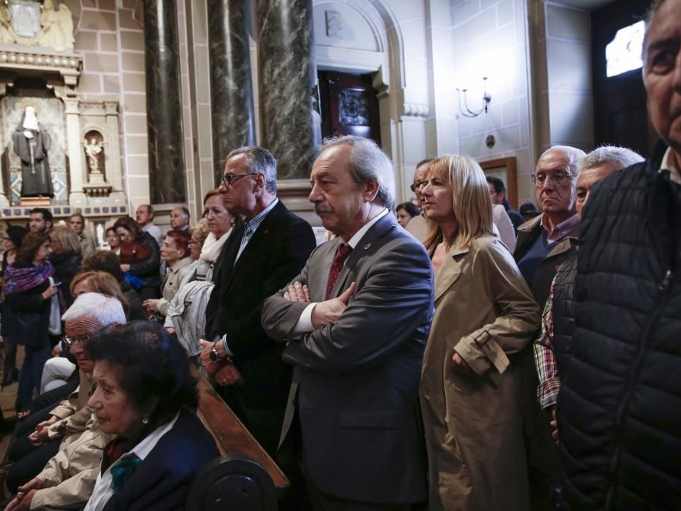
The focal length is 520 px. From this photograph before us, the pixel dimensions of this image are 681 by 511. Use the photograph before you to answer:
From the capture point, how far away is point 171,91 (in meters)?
8.15

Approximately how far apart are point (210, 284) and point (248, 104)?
350 centimetres

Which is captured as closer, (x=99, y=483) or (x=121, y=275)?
(x=99, y=483)

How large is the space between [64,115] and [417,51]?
6.54 meters

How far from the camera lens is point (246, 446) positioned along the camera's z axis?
1.72 meters

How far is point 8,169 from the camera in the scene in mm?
9328

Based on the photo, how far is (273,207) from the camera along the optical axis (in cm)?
259

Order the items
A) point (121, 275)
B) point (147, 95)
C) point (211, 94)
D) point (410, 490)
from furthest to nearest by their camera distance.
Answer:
point (147, 95) → point (211, 94) → point (121, 275) → point (410, 490)

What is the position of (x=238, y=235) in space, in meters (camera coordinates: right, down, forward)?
(-0.53, -0.10, 2.72)

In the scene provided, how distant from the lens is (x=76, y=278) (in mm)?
3110

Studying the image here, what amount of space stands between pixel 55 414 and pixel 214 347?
1.02 meters

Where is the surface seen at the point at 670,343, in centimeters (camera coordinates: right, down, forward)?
(54, 14, 85)

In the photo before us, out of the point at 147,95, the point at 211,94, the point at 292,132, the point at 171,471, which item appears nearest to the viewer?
the point at 171,471

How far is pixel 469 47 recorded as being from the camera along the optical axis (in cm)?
761

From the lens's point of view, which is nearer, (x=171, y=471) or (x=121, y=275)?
(x=171, y=471)

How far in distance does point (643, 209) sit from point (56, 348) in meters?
4.02

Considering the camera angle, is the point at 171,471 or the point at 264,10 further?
the point at 264,10

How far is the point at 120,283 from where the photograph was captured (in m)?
3.88

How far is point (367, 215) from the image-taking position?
188 centimetres

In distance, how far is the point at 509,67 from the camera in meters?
6.86

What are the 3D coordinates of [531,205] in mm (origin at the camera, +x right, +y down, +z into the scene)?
(2160, -564, 5868)

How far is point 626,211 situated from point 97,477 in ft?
6.20

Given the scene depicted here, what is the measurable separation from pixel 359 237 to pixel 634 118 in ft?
18.9
